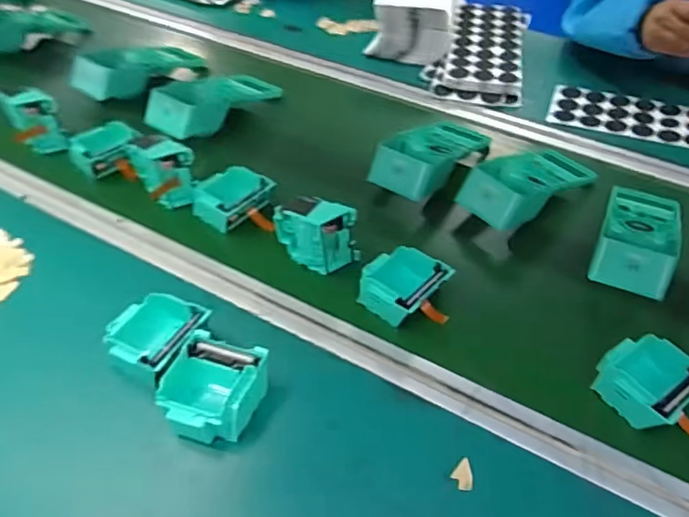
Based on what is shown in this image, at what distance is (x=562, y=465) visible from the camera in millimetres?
406

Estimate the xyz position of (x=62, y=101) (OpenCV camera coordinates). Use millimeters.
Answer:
(-460, -256, 1012)

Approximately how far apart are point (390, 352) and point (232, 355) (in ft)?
0.470

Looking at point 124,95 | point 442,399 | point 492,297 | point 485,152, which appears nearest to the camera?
point 442,399

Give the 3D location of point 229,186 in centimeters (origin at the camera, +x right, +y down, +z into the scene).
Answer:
(-12.8, -8.1, 66.5)

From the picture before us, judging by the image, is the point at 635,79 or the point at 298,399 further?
the point at 635,79

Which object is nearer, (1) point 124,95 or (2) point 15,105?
(2) point 15,105

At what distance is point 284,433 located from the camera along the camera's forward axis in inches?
18.44

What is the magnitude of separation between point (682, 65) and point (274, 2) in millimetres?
741

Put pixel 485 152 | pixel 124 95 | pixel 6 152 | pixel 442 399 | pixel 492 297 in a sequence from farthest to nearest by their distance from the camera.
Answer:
pixel 6 152
pixel 124 95
pixel 485 152
pixel 492 297
pixel 442 399

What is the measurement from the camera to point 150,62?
0.948 m

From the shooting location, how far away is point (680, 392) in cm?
42.1

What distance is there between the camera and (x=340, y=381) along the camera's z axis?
49.6cm

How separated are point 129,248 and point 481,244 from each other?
399 mm

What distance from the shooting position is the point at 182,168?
2.165ft

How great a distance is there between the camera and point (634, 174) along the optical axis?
676 mm

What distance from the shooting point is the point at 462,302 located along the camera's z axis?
57.8cm

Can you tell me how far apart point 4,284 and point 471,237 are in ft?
1.653

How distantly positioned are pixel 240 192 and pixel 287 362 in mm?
235

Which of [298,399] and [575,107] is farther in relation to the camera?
[575,107]

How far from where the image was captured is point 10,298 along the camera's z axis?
1.970 ft

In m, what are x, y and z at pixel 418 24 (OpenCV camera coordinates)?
(0.122, -0.362, 0.868)

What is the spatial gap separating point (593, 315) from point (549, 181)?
177 mm
